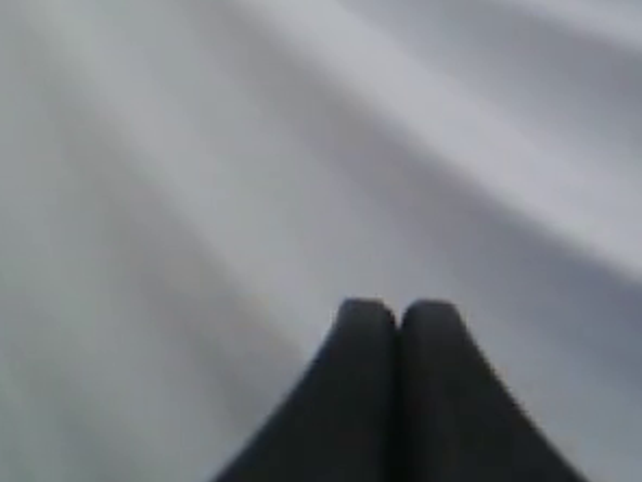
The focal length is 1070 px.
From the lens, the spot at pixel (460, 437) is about 0.09 m away.
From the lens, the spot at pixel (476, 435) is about 0.09 m away.
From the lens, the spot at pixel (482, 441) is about 0.09 m away.
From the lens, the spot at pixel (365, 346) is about 0.11 m away.
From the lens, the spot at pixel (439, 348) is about 0.11 m away.
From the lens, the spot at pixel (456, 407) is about 0.09 m away.
